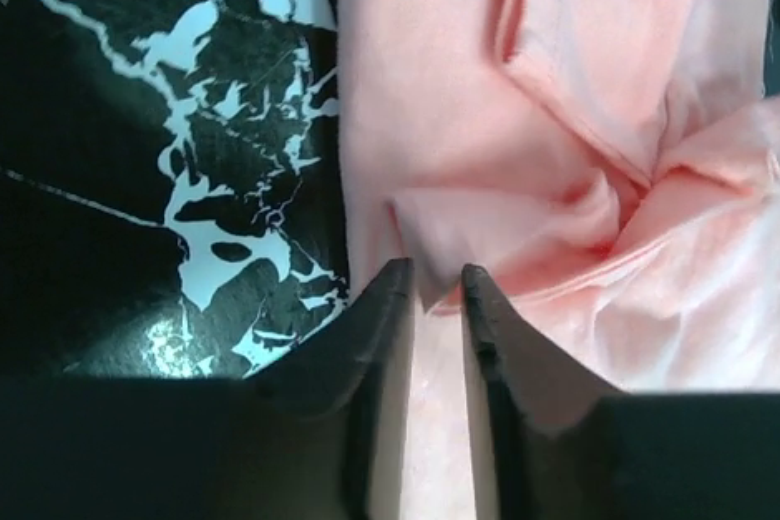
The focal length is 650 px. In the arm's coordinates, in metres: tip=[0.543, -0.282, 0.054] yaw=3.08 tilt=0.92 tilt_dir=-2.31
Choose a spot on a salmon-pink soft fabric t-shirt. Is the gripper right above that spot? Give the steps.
Salmon-pink soft fabric t-shirt: pixel (561, 125)
Where the gripper would land: (375, 253)
Offset right in the image ≈ 0.060 m
Offset up in the image ≈ 0.031 m
Image right, in the arm's axes = (cos(yaw), sin(yaw)) = (cos(3.08), sin(3.08)) = (-0.998, 0.062)
Image up, in the arm's axes = (-sin(yaw), cos(yaw)) = (-0.062, -0.998)
Move = offset right * image right + offset up * image up = 0.060 * (-0.998, 0.062) + 0.031 * (-0.062, -0.998) = (-0.062, -0.027) m
New position = tip + move = (0.543, -0.282) + (-0.062, -0.027) = (0.481, -0.309) m
Distance to move = sqrt((-0.062)^2 + (-0.027)^2) = 0.068 m
Lined up (within 0.02 m)? 0.068 >= 0.02, so no
